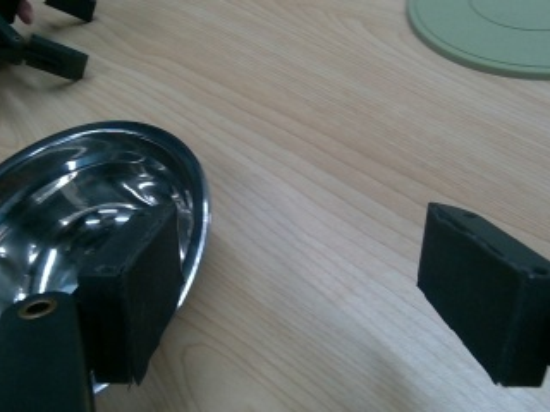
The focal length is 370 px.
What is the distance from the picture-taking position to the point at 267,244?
0.18 meters

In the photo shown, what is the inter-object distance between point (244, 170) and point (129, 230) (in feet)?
0.44

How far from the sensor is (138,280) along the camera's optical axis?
0.07 m

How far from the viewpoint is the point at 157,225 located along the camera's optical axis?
8.5 centimetres

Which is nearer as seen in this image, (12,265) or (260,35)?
(12,265)

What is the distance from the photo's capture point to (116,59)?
310mm

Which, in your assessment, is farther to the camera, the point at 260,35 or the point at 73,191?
the point at 260,35

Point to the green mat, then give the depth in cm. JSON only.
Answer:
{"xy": [523, 33], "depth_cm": 22.9}

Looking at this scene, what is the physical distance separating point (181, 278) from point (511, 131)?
0.609 ft

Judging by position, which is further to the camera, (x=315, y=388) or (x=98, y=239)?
(x=98, y=239)

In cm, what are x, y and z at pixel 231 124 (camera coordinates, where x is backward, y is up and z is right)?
(-23.8, 5.2, -2.8)

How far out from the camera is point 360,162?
20.2cm

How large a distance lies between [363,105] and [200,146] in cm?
10.2

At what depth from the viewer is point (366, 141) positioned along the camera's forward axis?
0.21m

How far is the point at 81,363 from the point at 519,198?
18.7cm

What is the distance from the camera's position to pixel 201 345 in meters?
0.16

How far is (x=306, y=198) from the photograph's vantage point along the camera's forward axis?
0.641 ft

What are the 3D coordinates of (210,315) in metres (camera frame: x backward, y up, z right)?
(-0.170, -0.050, -0.029)
